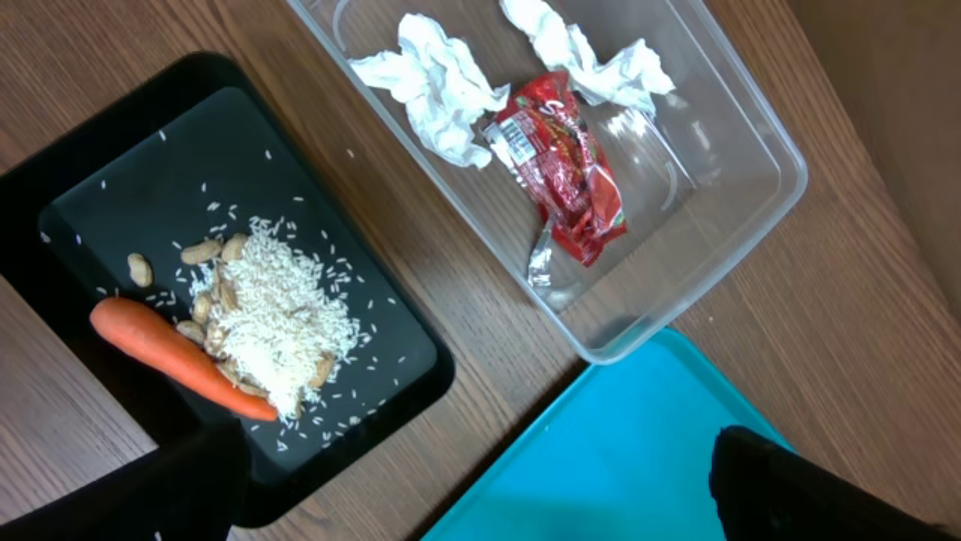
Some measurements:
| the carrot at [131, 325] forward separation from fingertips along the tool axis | 19.1 cm. |
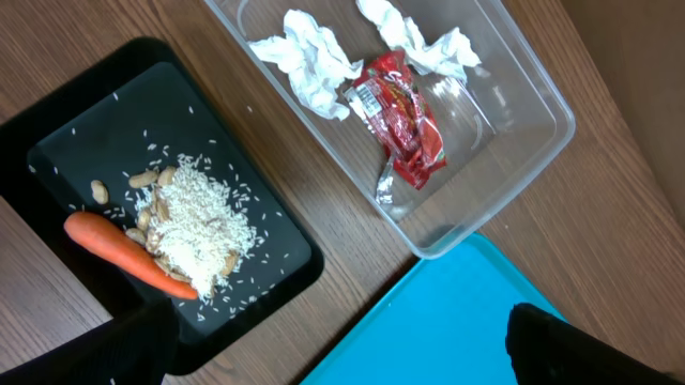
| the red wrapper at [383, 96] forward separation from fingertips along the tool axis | 28.2 cm. |
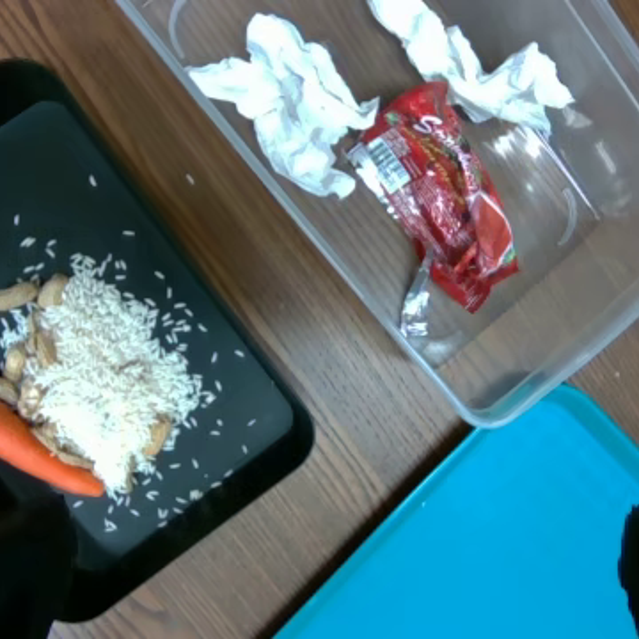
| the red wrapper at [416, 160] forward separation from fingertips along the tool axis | 28.2 cm. |
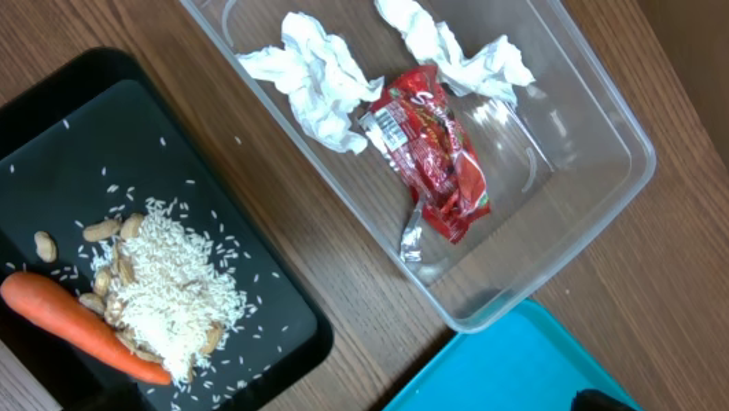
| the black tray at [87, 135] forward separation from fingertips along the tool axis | 26.2 cm. |
